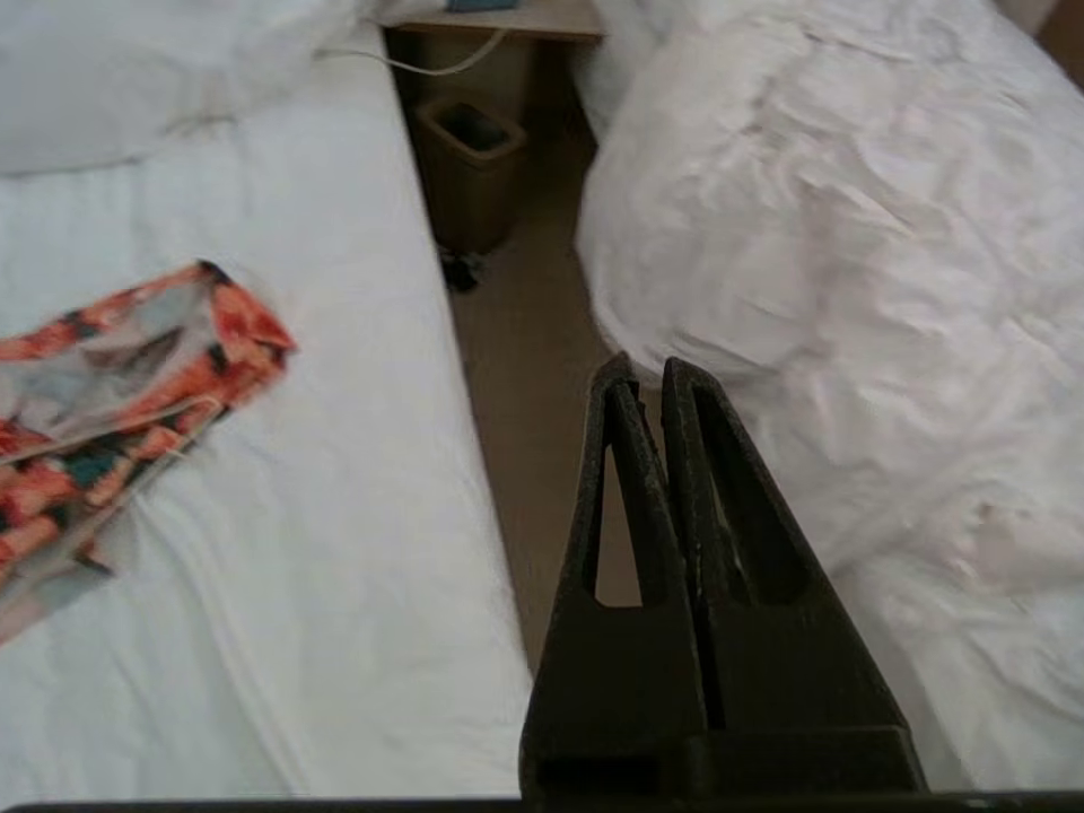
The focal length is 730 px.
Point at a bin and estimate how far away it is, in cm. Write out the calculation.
Location: (471, 139)
Endpoints: (471, 96), (471, 252)
Size in the image = 252 - 96 = 156 px
Real size ≈ 33.0 cm
Depth = focal length · real size / size in the image = 730 · 33.0 / 156 = 154.4 cm
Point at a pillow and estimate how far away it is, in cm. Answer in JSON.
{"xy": [29, 86], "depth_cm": 83.0}
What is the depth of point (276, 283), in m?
0.86
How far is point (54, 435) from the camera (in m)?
0.66
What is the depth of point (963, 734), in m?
0.77
